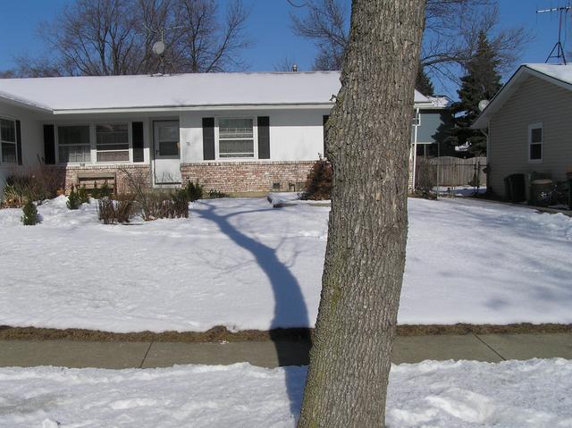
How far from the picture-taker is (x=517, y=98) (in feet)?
60.1

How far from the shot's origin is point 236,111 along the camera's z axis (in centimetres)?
1823

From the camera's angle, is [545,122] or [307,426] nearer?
[307,426]

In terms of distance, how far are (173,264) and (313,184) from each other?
673 centimetres

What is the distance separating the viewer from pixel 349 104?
2.68 m

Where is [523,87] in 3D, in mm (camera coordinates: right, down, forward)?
(8205, -4388, 17891)

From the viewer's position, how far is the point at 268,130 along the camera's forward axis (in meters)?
18.5

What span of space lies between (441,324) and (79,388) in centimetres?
351

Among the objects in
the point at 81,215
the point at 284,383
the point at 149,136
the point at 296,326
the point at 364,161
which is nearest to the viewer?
the point at 364,161

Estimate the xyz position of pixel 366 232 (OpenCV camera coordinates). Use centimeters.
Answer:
(42, 10, 266)

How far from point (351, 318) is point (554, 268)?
5.41 meters

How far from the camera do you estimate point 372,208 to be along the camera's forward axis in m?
2.65

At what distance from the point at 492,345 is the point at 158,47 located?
2151cm

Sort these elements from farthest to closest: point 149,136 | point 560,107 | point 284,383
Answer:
point 149,136, point 560,107, point 284,383

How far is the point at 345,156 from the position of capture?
2.70 metres

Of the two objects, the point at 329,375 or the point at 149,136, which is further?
the point at 149,136

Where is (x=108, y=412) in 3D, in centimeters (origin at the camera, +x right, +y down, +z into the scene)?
(-117, 131, 342)

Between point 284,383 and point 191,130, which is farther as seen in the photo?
point 191,130

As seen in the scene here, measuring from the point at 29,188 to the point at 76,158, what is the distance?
5.86 m

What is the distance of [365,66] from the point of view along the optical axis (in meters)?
2.63

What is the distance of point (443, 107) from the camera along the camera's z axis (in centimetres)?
3956

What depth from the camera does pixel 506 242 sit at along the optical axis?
330 inches

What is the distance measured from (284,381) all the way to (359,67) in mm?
2429
